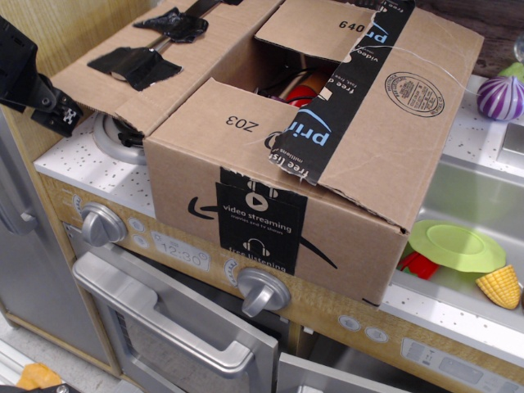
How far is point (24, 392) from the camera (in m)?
0.260
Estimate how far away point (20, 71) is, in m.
0.360
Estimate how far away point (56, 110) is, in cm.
36.3
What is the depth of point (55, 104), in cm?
35.4
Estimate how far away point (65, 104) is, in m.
0.381
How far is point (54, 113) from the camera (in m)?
0.373
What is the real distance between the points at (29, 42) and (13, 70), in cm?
2.3
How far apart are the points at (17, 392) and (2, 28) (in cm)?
22.9
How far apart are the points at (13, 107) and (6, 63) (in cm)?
9.2
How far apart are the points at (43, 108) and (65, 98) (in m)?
0.026
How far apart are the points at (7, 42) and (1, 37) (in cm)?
0.7
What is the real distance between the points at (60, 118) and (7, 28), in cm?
7.1
